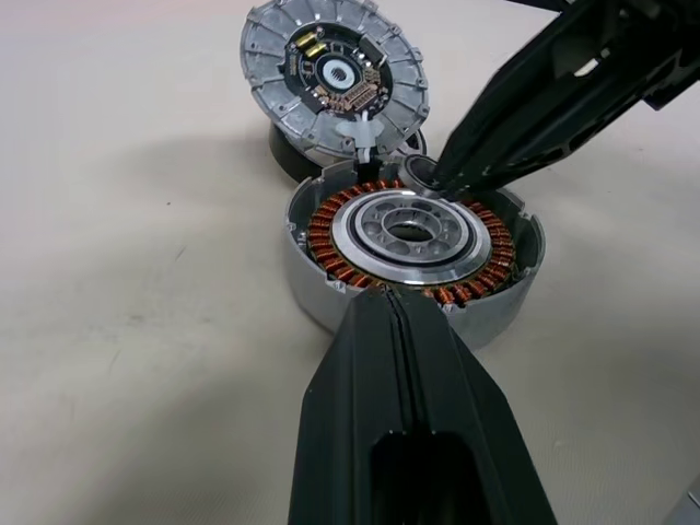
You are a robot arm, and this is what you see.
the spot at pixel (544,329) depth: 0.145 m
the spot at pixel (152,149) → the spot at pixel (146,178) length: 0.028 m
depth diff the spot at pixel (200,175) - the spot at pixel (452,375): 0.147 m
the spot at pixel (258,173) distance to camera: 0.221 m
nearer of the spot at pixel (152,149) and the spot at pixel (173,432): the spot at pixel (173,432)
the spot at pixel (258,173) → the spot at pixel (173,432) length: 0.143 m
